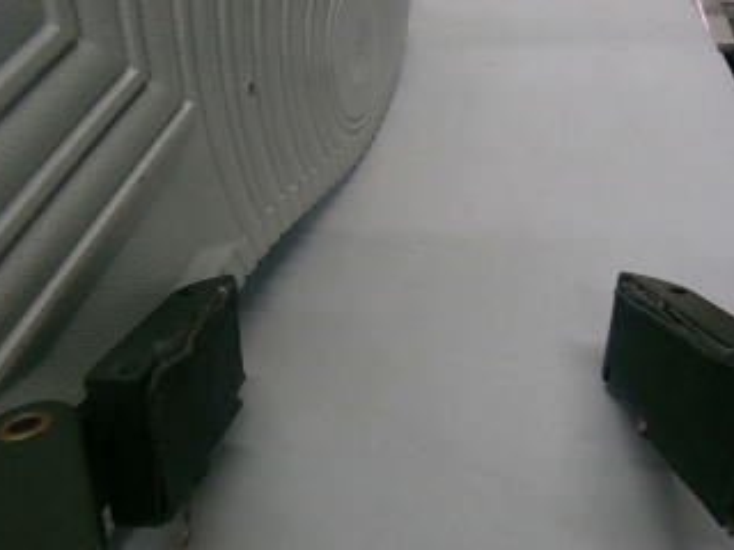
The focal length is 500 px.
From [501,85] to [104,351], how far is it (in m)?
0.151

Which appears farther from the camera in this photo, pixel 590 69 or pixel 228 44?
pixel 590 69

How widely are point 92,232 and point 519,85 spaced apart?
0.146 metres

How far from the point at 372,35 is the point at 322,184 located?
0.163 feet

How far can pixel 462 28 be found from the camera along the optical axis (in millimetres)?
199

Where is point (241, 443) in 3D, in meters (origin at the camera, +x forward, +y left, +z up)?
(0.105, 0.026, -0.035)

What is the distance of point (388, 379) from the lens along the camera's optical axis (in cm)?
10.9

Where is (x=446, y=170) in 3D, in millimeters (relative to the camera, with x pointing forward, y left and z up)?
(148, -24, 31)

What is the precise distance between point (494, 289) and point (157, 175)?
0.078 m

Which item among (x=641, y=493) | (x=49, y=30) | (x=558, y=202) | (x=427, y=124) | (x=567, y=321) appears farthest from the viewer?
(x=427, y=124)

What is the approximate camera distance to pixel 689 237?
0.396 ft

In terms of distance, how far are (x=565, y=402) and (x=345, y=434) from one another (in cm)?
4.6

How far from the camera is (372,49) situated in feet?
0.490

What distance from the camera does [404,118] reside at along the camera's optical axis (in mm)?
167

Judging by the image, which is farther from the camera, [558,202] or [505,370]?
[558,202]

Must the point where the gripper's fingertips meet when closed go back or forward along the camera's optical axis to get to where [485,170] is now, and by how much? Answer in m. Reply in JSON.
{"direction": "forward", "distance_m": 0.034}

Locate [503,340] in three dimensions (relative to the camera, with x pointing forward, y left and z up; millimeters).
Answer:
(111, -31, -15)

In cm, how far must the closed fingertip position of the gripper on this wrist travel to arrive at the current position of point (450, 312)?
1.0

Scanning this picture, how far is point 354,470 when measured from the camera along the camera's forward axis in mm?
98

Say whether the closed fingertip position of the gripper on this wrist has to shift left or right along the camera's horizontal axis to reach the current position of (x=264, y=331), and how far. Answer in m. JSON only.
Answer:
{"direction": "left", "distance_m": 0.036}

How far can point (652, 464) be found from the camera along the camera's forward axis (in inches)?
3.51

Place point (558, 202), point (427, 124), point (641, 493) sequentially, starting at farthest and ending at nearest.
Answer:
1. point (427, 124)
2. point (558, 202)
3. point (641, 493)

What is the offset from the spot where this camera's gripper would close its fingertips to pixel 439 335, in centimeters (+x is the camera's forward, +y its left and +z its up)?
(0.2, -0.5, -0.8)

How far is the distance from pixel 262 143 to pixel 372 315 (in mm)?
47

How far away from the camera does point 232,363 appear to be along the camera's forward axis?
81mm

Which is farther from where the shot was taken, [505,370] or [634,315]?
[505,370]

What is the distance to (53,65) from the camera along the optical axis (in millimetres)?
64
